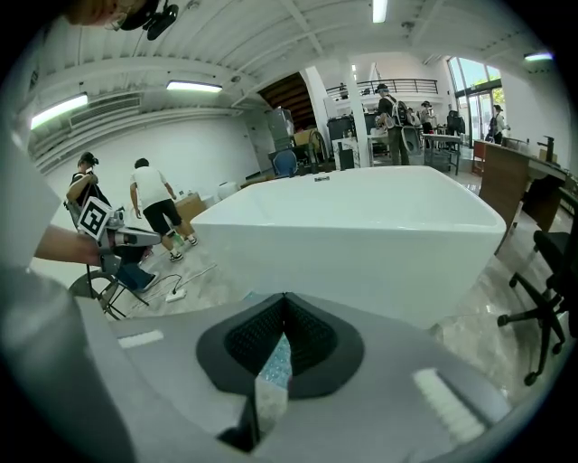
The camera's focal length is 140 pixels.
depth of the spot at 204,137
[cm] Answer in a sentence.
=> Seen from the camera, the spot at 204,137 lies at a depth of 305.8 cm.
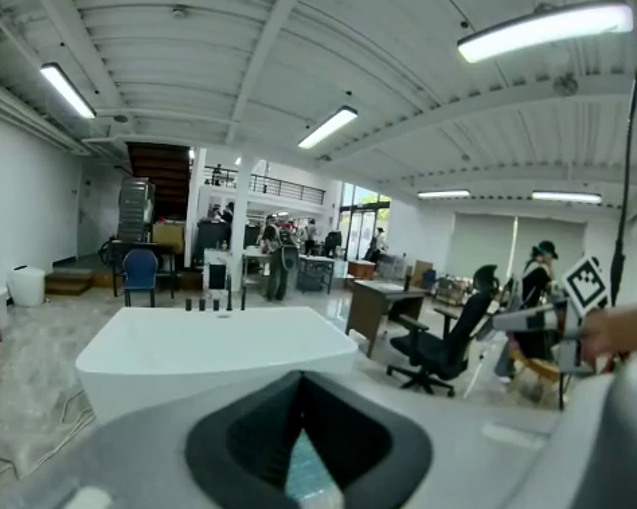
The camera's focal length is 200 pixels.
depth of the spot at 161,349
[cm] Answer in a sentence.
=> Seen from the camera, the spot at 161,349 lies at a depth of 76.8 cm.
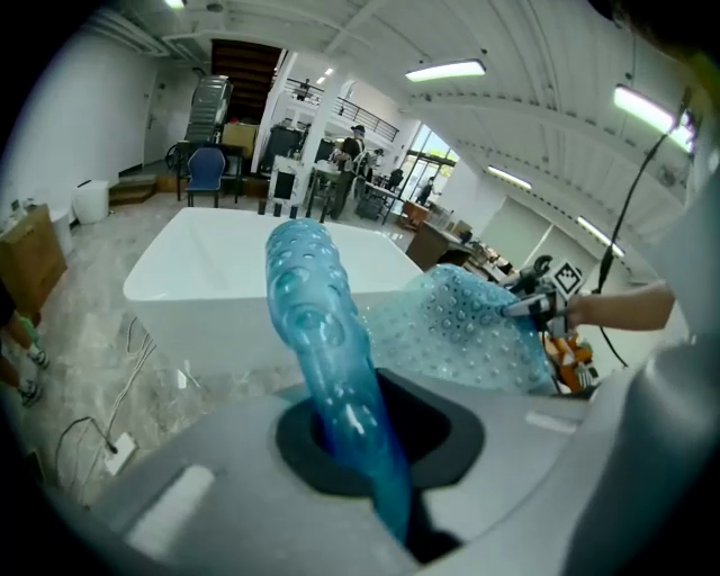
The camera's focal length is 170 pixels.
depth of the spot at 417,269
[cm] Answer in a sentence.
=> Seen from the camera, the spot at 417,269 lies at a depth of 119.1 cm.
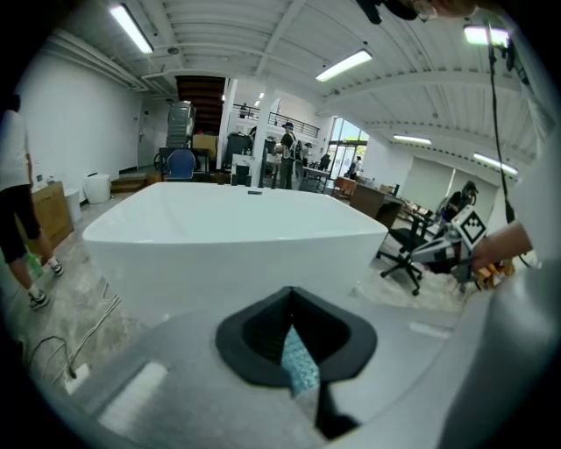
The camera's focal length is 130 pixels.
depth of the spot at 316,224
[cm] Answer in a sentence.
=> Seen from the camera, the spot at 316,224 lies at a depth of 125.3 cm.
